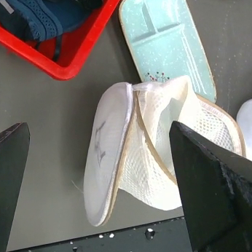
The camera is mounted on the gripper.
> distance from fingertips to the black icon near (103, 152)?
Measured at the fingertips, my distance to the black icon near (103, 152) is 136 mm.
